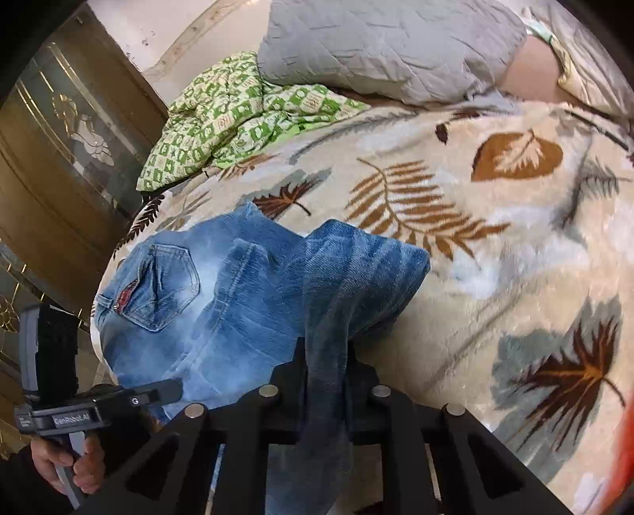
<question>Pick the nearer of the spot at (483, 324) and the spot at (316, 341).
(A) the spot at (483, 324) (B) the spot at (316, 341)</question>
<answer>(B) the spot at (316, 341)</answer>
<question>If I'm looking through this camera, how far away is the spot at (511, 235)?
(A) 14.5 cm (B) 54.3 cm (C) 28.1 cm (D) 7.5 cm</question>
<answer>(A) 14.5 cm</answer>
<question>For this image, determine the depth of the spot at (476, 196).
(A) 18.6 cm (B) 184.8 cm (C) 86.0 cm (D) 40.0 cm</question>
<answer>(A) 18.6 cm</answer>
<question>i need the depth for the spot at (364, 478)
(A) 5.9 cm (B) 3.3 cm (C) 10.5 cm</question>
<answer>(C) 10.5 cm</answer>
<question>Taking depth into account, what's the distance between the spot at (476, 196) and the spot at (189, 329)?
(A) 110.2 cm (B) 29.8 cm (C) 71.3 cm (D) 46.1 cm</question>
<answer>(B) 29.8 cm</answer>
